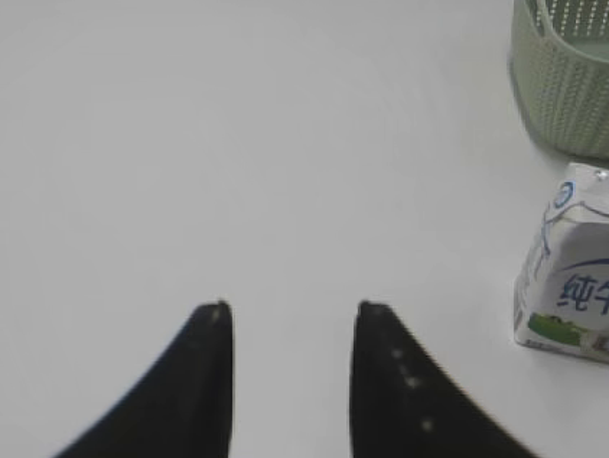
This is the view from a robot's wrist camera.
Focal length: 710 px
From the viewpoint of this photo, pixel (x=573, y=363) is 37.7 centimeters away.
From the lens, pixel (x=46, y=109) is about 47.4 centimeters away.
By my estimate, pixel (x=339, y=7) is 57.0 centimeters from the camera.
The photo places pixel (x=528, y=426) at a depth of 35.6 centimeters.
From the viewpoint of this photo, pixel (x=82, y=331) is 36.9 centimeters away.
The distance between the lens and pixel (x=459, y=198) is 44.3 centimeters.
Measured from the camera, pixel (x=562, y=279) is 33.2 centimeters away.
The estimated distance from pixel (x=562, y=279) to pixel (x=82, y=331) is 23.6 centimeters.
